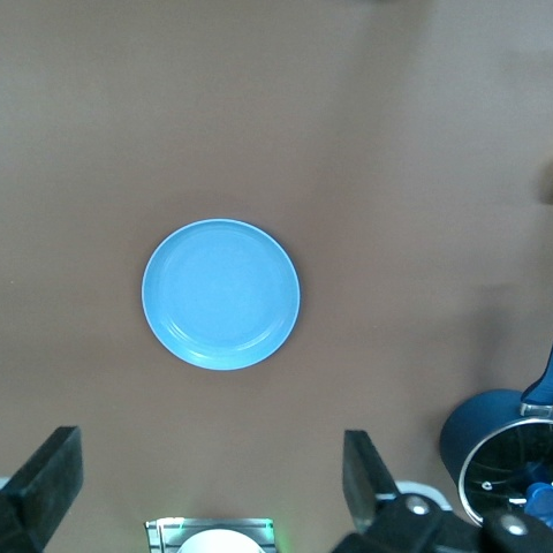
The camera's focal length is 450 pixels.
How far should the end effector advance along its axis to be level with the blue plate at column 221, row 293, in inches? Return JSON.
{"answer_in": 16.3}
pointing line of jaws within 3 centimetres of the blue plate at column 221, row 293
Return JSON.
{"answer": true}
